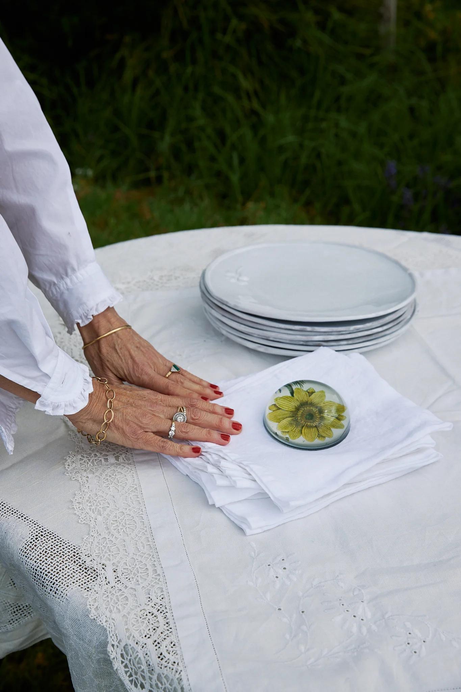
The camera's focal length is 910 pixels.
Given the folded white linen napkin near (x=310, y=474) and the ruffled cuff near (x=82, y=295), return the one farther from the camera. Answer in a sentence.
Depth comparison of the folded white linen napkin near (x=310, y=474) and the ruffled cuff near (x=82, y=295): the farther is the ruffled cuff.
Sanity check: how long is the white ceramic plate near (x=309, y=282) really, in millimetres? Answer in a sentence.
The actual length of the white ceramic plate near (x=309, y=282) is close to 266 millimetres.
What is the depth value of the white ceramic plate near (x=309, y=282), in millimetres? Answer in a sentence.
From the lens, the white ceramic plate near (x=309, y=282) is about 1145 millimetres away.
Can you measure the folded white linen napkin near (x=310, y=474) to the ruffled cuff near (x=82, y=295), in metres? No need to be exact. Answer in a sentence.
The ruffled cuff near (x=82, y=295) lies at a distance from the folded white linen napkin near (x=310, y=474) of about 0.36 metres.
